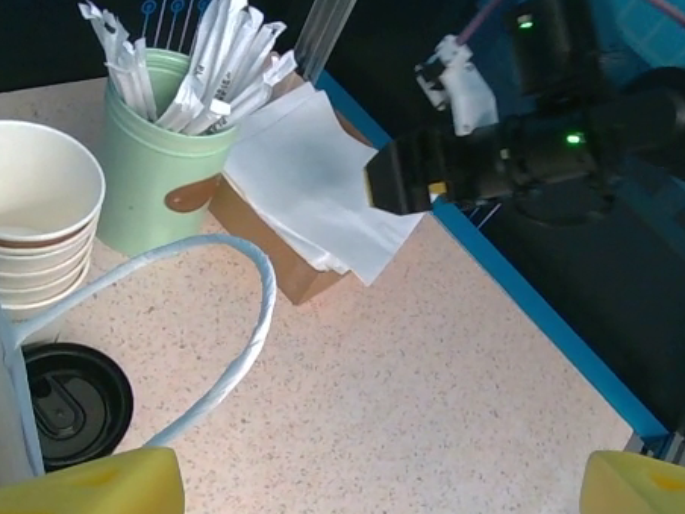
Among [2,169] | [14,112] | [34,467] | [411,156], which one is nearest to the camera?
[34,467]

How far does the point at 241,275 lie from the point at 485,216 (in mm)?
374

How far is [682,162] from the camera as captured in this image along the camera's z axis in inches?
13.48

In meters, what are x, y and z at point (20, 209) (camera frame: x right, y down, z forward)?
(-0.206, -0.030, 0.387)

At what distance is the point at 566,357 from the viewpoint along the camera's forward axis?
72.7cm

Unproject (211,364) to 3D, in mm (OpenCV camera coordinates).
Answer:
(-114, 94, 520)

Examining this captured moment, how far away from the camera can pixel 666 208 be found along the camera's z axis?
65.1cm

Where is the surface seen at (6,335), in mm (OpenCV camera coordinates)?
(-110, 26, 199)

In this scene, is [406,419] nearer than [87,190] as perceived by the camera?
No

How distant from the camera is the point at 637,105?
343 millimetres

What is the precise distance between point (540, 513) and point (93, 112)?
2.029ft

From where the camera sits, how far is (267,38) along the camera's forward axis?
18.77 inches

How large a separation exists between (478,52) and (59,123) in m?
0.490

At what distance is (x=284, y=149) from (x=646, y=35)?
407mm

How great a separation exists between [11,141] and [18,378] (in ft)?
0.709

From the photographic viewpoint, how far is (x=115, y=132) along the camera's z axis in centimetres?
46.5

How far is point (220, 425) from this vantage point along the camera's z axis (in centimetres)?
49.0

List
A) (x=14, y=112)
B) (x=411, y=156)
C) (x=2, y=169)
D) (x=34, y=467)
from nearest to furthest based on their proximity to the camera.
(x=34, y=467), (x=2, y=169), (x=411, y=156), (x=14, y=112)

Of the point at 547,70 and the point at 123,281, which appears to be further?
the point at 123,281

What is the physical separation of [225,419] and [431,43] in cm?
54.7

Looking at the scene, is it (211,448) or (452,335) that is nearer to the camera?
(211,448)

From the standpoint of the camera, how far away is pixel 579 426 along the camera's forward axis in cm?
66.0

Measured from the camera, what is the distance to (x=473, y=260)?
0.764m
